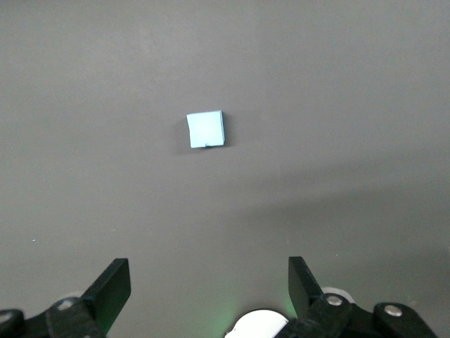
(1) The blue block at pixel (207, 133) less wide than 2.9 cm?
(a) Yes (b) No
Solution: b
